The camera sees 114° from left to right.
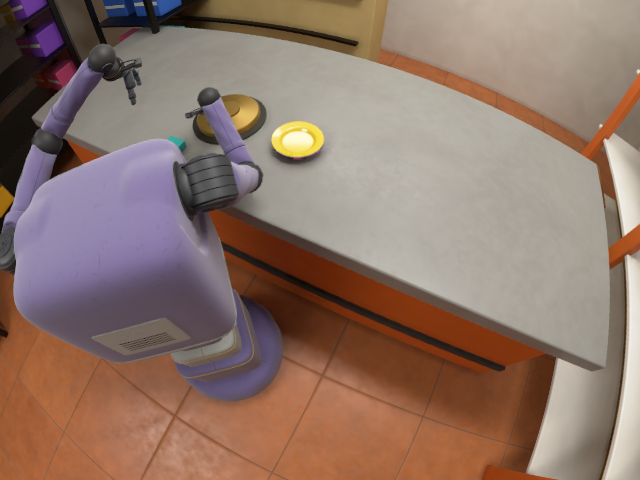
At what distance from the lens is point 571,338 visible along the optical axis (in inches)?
31.73

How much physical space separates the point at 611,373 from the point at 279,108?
226.7 centimetres

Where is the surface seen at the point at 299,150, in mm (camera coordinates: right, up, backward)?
(-73, 317, -1107)

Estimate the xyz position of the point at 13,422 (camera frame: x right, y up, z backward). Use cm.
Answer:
(-212.3, -126.4, -122.1)

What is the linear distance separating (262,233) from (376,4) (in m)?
1.586

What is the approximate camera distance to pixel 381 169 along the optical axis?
1098 millimetres

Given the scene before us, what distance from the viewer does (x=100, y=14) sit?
240.1 cm

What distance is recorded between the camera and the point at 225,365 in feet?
3.806

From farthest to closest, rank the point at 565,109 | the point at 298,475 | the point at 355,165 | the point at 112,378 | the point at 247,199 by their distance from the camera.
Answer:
the point at 565,109
the point at 112,378
the point at 298,475
the point at 355,165
the point at 247,199

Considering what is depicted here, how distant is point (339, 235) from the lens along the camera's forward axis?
96.5 cm

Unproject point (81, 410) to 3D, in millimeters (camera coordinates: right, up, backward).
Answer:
(-1445, -1033, -1370)

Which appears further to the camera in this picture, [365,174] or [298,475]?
[298,475]

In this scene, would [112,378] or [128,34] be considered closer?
[112,378]

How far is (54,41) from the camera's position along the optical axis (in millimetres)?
1566

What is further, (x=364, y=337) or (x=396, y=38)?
(x=396, y=38)

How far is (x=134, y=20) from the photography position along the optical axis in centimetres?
172.2

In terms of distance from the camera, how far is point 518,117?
2748mm

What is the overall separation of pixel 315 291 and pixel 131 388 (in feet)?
3.996

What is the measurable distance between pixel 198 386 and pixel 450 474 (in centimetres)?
141.2

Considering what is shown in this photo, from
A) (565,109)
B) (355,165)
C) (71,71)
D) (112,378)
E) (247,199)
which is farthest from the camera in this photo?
(565,109)

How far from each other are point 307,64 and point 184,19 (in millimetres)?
1683

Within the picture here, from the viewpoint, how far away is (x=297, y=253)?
4.295ft

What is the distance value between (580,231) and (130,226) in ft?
4.864
